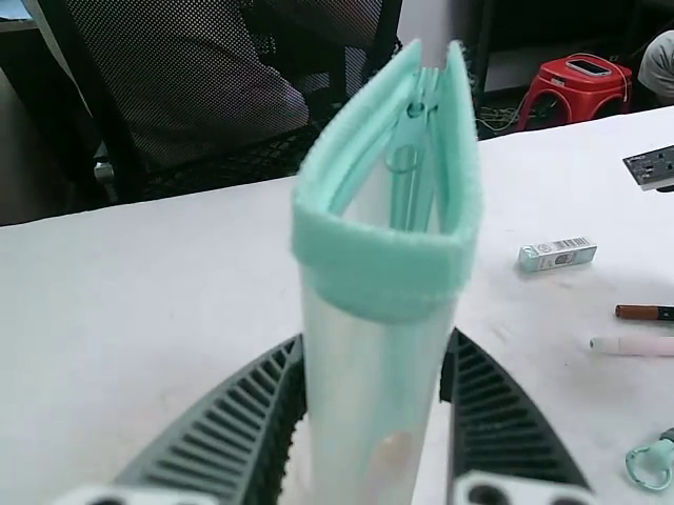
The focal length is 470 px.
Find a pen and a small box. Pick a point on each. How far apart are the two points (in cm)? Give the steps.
Pen: pixel (642, 312), depth ≈ 32.8 cm
Small box: pixel (572, 251), depth ≈ 37.2 cm
Offset in the image plane ≈ 5.0 cm
Depth offset = 37.2 - 32.8 = 4.4 cm
Distance = √(offset in the image plane² + depth offset²) = √(5.0² + 4.4²) = 6.7 cm
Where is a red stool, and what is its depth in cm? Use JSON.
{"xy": [581, 92], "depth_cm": 134.1}
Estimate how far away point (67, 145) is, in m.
1.294
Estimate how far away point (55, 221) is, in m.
0.461
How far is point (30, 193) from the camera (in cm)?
113.9
